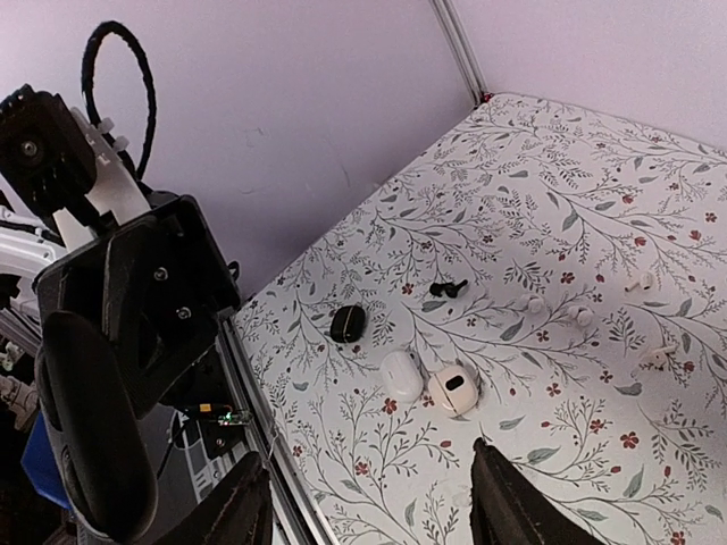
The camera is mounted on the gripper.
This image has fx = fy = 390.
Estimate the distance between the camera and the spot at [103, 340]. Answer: 88 millimeters
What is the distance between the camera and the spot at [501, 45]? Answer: 625 millimeters
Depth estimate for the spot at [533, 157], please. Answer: 556 millimeters
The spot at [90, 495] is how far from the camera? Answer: 65 millimeters
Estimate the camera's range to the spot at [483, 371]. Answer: 387 millimeters
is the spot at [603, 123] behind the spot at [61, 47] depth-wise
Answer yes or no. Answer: yes
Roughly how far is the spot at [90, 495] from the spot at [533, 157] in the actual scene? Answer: 636 millimeters
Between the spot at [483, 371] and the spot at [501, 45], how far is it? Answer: 602 millimeters
